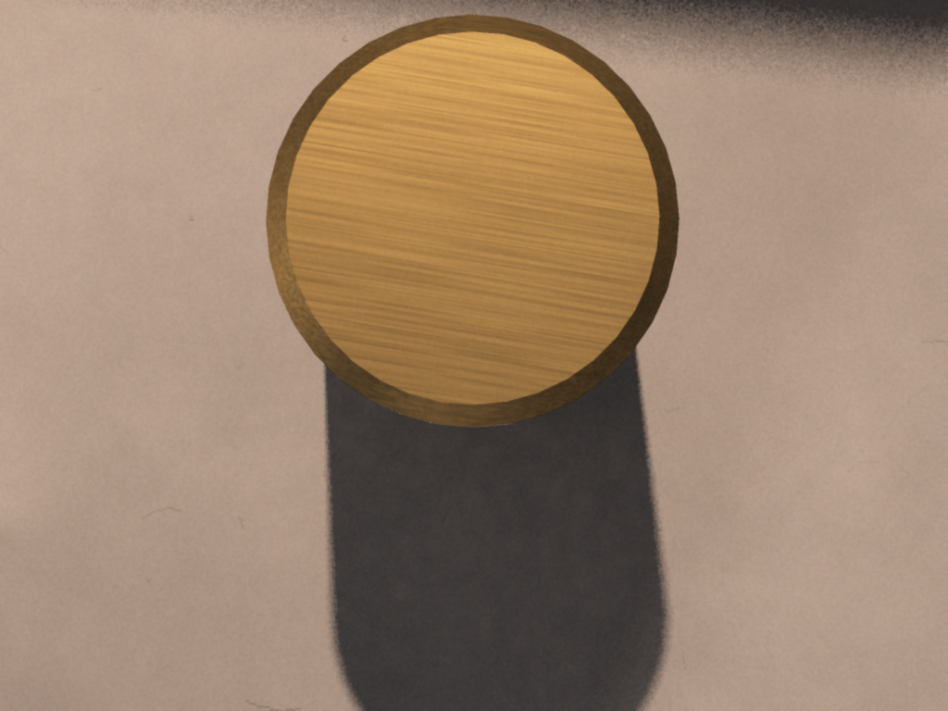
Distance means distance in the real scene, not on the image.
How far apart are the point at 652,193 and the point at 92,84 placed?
0.562 ft

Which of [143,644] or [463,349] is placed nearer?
[463,349]

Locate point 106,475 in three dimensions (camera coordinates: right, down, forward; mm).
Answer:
(-89, 29, 396)

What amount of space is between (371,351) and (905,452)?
166mm

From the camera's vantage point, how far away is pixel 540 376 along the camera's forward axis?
286 mm

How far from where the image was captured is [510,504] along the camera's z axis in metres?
0.396

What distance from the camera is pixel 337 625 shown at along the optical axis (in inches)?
15.56

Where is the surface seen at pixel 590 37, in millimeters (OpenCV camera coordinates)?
(28, -78, 398)

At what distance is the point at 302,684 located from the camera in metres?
0.395

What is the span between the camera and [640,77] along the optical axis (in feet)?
1.307

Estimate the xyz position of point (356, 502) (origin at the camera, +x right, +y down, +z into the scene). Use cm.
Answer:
(-2.8, 3.6, 39.6)

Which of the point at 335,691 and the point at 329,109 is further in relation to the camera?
the point at 335,691

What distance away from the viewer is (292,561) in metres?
0.396

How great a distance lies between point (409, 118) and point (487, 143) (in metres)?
0.014

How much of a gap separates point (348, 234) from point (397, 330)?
1.9 cm

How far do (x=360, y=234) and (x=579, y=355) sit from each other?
44 millimetres

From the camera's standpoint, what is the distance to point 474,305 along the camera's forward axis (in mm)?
287

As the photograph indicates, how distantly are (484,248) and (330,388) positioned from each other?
11.9cm

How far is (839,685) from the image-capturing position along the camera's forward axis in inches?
15.54

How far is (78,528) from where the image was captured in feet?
1.298

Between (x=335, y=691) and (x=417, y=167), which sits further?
(x=335, y=691)
